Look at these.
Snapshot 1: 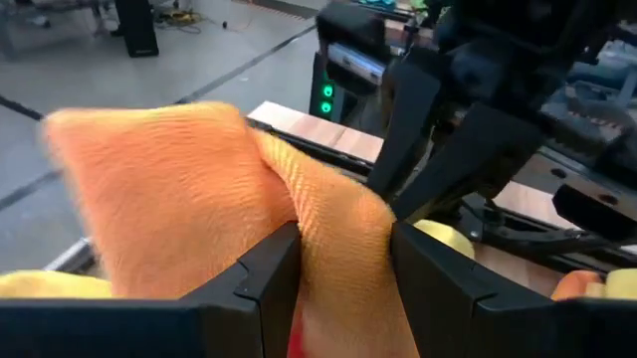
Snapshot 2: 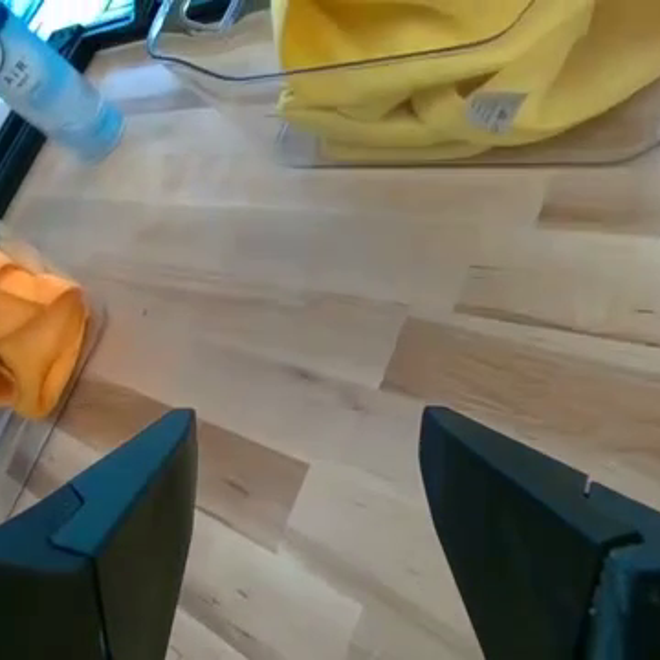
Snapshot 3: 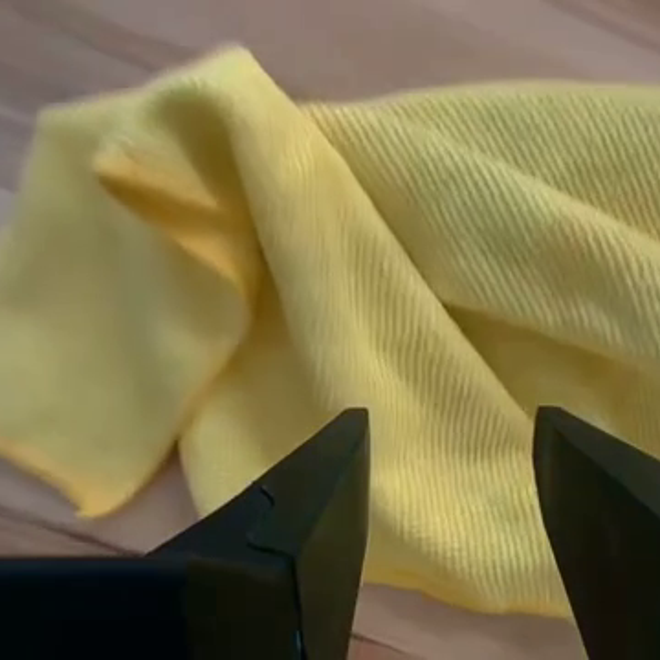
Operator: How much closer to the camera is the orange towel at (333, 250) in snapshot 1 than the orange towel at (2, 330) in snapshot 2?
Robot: 26.5 centimetres
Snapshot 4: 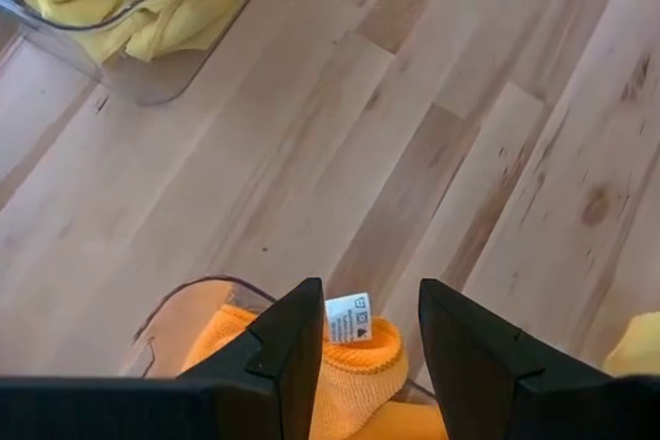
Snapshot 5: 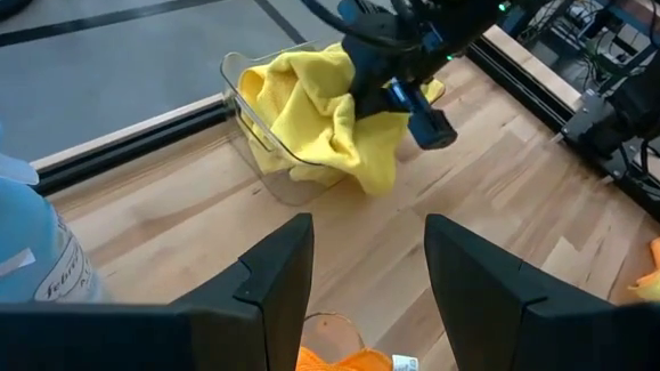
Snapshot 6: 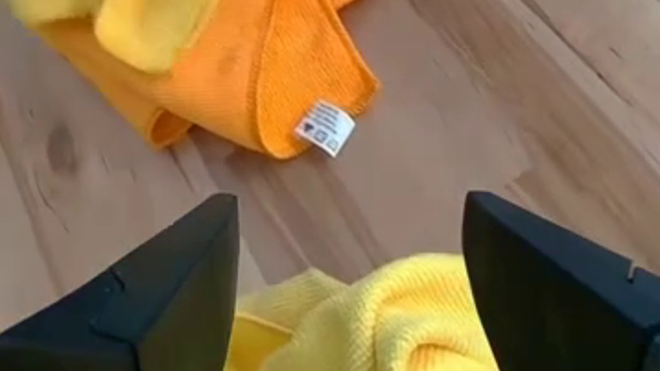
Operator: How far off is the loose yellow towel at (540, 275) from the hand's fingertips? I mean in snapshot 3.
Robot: 5.0 centimetres
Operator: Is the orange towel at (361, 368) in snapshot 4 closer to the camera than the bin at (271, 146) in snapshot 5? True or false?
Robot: true
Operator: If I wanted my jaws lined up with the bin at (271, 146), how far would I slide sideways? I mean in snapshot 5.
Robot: left by 9.1 centimetres
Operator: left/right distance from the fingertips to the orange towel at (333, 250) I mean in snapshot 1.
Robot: left by 0.6 centimetres
